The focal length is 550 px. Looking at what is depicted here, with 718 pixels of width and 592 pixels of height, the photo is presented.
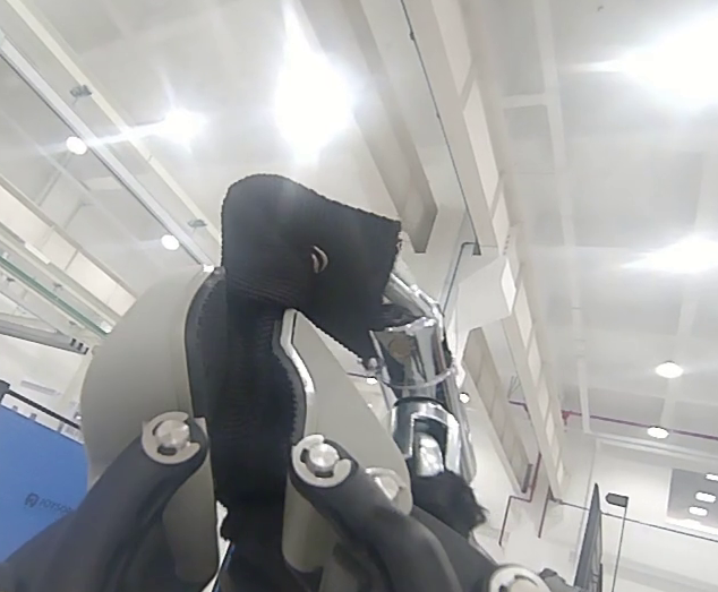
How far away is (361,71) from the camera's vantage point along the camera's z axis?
15.206 ft

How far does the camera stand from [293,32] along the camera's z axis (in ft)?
14.093

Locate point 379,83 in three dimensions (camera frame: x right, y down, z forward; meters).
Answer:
(0.170, -1.803, 4.786)

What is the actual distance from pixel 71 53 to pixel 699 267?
6.063 metres

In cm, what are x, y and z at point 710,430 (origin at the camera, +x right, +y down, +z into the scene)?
(464.4, 180.2, 790.3)

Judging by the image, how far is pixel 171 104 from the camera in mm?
4735

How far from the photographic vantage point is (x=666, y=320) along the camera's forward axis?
6.509m

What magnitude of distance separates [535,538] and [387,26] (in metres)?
7.452

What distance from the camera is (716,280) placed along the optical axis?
5818mm

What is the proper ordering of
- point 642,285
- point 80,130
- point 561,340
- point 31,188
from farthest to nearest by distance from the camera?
1. point 561,340
2. point 642,285
3. point 31,188
4. point 80,130

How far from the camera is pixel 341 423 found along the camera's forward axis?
0.119m

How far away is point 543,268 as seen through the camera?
647.7cm

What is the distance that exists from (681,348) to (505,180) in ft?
9.975

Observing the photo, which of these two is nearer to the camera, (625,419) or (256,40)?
(256,40)

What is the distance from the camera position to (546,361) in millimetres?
7814

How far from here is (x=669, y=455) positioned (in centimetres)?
824.7

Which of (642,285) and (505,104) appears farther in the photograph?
(642,285)

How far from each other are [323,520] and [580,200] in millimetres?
5883

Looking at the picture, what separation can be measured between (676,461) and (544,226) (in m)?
4.494

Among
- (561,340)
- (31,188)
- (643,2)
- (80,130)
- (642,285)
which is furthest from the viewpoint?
(561,340)

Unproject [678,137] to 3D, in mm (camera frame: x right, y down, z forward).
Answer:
(2483, -1235, 4733)

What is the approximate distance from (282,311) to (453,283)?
256.63 inches

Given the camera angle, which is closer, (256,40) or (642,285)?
(256,40)
